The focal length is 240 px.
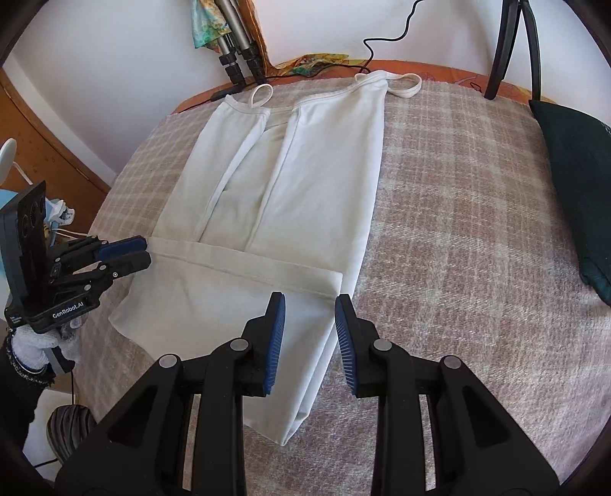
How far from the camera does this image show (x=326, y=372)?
0.12 metres

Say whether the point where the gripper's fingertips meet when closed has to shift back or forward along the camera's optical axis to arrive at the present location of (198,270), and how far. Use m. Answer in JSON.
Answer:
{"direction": "forward", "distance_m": 0.032}

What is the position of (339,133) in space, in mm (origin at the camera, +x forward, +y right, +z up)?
(187, 28, 92)

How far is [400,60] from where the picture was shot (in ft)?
0.86

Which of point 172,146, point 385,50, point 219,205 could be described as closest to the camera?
point 219,205

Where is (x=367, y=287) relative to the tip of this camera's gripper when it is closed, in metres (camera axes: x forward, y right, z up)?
(0.008, 0.035, 0.008)

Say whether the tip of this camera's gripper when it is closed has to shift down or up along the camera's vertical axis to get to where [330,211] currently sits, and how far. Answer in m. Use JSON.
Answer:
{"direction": "up", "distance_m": 0.056}

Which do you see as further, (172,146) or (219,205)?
(172,146)

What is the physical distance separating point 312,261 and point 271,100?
248mm

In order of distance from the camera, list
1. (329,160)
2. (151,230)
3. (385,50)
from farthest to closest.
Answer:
(385,50) > (151,230) > (329,160)

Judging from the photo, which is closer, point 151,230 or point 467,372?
point 467,372

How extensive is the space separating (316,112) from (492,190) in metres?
0.17

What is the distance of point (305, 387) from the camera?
11.3 cm

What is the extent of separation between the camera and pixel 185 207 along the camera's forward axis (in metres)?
0.22

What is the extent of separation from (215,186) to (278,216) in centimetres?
8.6

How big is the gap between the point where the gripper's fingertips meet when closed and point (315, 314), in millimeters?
7

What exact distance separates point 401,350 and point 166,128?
53.6 cm

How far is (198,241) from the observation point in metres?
0.19

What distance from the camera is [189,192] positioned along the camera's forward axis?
222 millimetres

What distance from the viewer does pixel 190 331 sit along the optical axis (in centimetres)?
14.3

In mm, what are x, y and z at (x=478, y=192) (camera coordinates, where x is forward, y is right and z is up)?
(139, 128, 36)

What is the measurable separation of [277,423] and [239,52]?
1.524ft

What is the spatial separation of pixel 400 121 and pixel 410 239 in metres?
0.13

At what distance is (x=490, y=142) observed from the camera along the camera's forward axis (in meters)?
0.15

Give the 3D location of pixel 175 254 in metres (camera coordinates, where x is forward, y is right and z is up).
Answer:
(0.177, -0.111, -0.012)

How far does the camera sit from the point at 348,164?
17.2 cm
